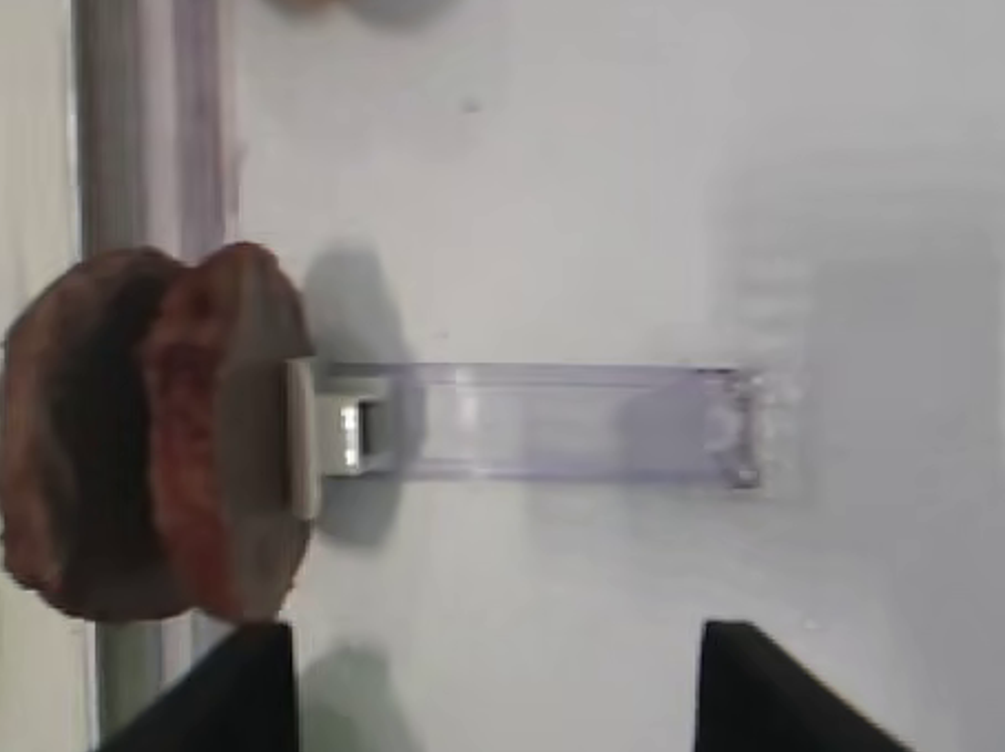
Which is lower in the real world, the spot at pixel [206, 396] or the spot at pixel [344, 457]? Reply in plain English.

The spot at pixel [344, 457] is lower.

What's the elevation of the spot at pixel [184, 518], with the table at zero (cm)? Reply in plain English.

Its height is 9.0cm.

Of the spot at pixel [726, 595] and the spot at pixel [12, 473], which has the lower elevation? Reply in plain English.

It's the spot at pixel [726, 595].

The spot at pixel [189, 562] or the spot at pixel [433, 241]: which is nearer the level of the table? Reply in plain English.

The spot at pixel [433, 241] is lower.

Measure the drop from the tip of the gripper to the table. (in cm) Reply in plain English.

The drop is 18.8cm.

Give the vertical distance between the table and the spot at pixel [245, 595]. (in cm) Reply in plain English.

It's 7.6cm up.

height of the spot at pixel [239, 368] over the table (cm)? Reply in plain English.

Its height is 7.8cm.

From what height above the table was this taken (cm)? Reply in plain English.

It's 30.6cm up.

